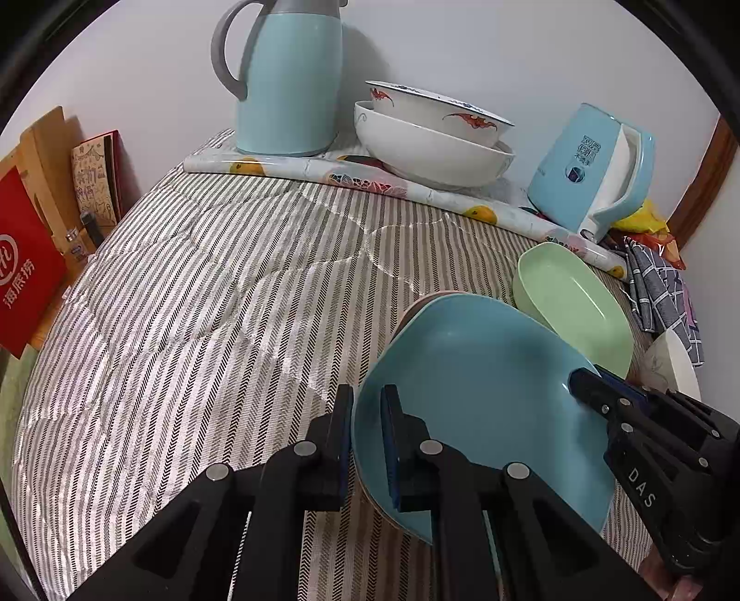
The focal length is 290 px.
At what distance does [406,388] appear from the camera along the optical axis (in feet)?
0.451

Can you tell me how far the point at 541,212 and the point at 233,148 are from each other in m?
0.434

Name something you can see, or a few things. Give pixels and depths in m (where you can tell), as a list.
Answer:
- grey-and-white striped quilted cover [208, 299]: 0.167 m
- square blue plastic plate [476, 392]: 0.148 m
- plain white wall [531, 56]

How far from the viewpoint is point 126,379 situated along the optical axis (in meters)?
0.125

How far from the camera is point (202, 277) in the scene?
0.576 feet

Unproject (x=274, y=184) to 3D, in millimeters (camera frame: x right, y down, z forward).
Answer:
(-91, -137, 250)

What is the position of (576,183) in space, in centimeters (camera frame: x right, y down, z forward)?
(27.9, -18.2, 26.5)

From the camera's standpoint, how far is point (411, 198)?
261mm

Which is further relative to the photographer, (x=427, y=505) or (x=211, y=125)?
(x=211, y=125)

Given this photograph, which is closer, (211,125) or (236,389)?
(236,389)

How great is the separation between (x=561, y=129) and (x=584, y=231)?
0.202 metres

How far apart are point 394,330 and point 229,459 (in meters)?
0.122

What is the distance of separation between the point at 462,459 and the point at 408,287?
14.6cm

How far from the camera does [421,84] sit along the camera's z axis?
0.299 m

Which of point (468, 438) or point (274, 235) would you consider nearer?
point (468, 438)

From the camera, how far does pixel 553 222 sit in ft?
1.057

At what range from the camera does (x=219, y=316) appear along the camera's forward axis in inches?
6.37

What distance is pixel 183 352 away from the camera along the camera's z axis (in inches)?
5.65
